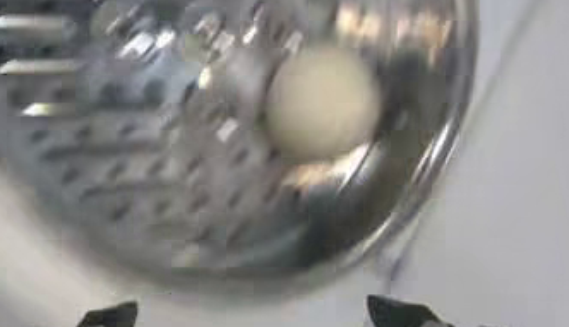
Find the distance between the surface at 216,180 and the camera.

34.2 centimeters.

The surface at 535,226: how much farther than the surface at 201,192?

Around 21.8 centimeters deeper.

130 centimeters — is the surface at 485,245 closer than that to the camera? Yes or no?

Yes.

What's farther from the viewpoint: the surface at 533,146 or the surface at 223,19?

The surface at 533,146 is farther.

Quick one: depth of the surface at 161,105?

32.5 centimeters or so.

Distance, the surface at 485,245 to the surface at 216,180?

That's roughly 34.0 centimeters.

Measure how far the surface at 533,146 and the surface at 223,19 are from each other.

Looks like 40.1 centimeters.

